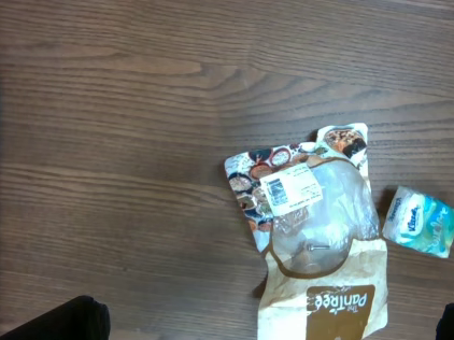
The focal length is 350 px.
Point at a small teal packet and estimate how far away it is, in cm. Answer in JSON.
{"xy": [421, 226], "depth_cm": 33.1}
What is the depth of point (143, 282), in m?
0.36
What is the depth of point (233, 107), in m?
0.36
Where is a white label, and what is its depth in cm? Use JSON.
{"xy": [292, 187], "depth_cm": 31.7}
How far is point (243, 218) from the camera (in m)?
0.37
